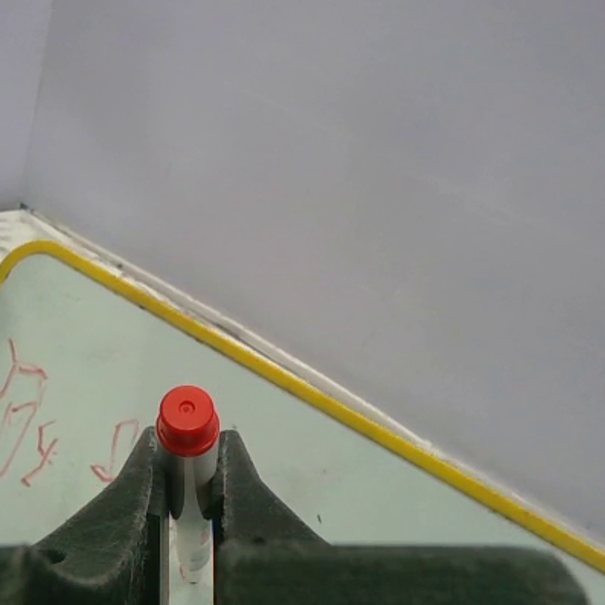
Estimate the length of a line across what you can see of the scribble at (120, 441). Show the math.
Real size ≈ 2.6 cm
Edges: (99, 478), (134, 419)
Size in pixels = √((134 - 99)² + (478 - 419)²) = 69 px
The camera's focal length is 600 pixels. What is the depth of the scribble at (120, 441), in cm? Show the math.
Depth = focal length · real size / size in pixels = 600 · 2.6 / 69 = 22.6 cm
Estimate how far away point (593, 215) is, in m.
0.513
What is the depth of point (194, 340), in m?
0.225
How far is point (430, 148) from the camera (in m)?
0.562
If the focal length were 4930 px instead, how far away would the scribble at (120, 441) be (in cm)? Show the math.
Depth = focal length · real size / size in pixels = 4930 · 2.6 / 69 = 185.8 cm
